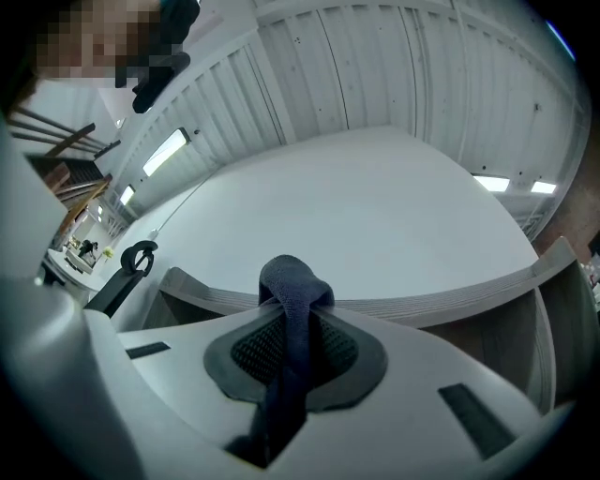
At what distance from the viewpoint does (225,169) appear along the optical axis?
1.437m

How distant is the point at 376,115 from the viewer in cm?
104.3

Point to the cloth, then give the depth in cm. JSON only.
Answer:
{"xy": [292, 291], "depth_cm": 9.7}

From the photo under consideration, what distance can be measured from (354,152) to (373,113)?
89.1cm

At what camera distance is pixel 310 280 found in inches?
4.05

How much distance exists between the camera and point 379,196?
0.412 m

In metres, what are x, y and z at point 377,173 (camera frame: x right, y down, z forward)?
(0.307, -0.249, 0.500)

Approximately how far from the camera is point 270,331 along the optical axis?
75 millimetres

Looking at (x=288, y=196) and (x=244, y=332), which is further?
(x=288, y=196)

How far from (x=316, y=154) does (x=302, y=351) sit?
972 mm

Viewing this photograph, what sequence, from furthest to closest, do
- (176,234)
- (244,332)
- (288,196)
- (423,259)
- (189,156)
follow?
(189,156), (176,234), (288,196), (423,259), (244,332)

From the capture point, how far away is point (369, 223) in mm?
353

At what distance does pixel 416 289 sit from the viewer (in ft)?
0.708

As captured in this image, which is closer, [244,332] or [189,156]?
[244,332]

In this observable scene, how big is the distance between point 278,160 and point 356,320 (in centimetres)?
108.5

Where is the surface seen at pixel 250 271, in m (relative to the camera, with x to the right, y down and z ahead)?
(-0.132, 0.094, 0.362)

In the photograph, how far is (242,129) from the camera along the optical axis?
1342 millimetres

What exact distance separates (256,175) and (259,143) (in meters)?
0.921
